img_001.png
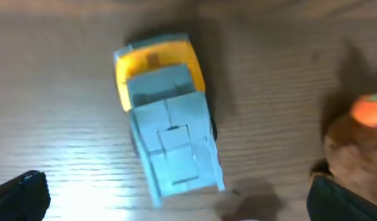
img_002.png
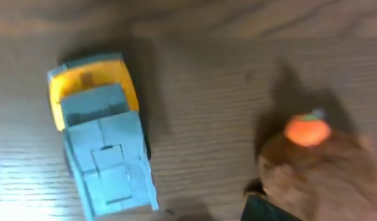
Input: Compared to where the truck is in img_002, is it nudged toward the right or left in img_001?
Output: right
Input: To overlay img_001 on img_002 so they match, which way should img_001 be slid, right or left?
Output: left
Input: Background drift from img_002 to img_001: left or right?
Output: right
